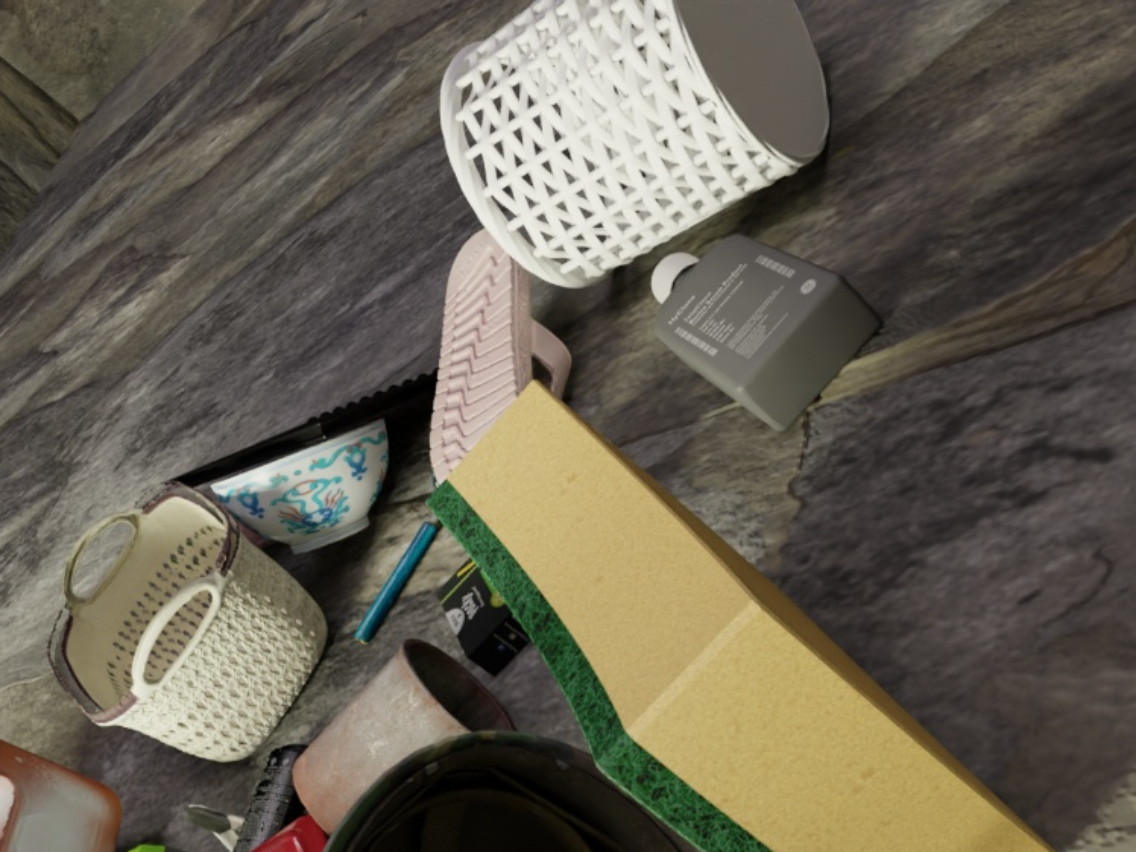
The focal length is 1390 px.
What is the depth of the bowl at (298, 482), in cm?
108.9
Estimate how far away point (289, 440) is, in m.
1.13
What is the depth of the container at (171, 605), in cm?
108.5
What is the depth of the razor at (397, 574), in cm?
101.2
